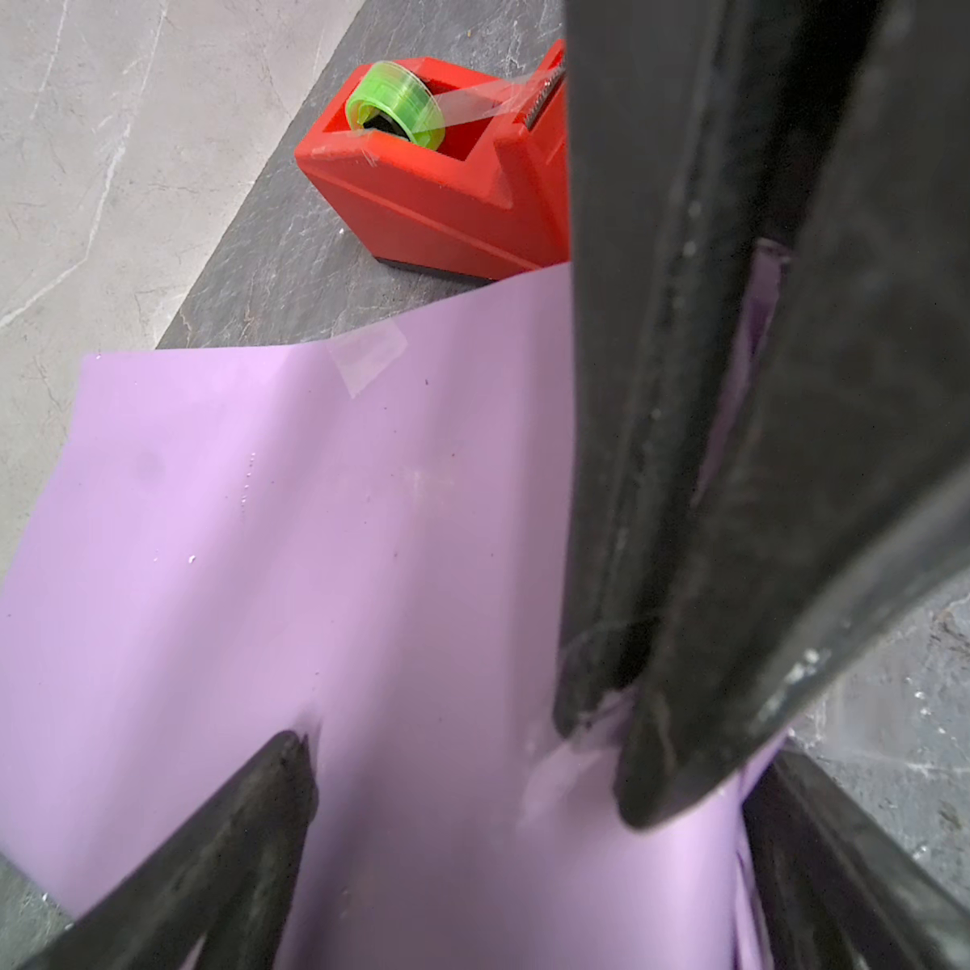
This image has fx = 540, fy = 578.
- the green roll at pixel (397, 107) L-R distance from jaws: left: 1.9 in
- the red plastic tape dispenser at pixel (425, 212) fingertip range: 8.2 in
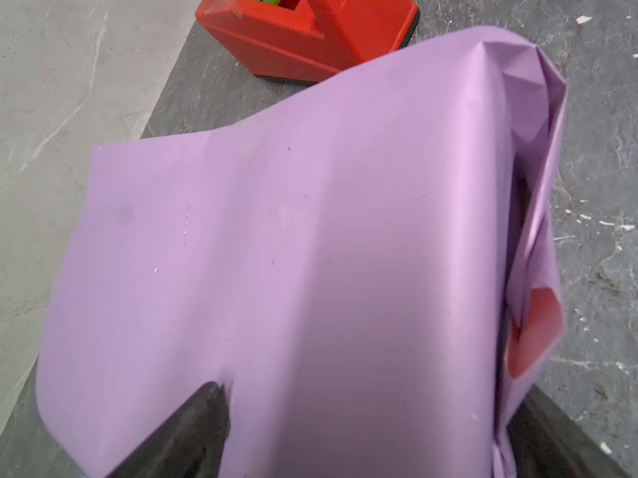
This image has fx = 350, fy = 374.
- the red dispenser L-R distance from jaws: left: 0.7 in
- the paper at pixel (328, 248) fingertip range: 1.7 in
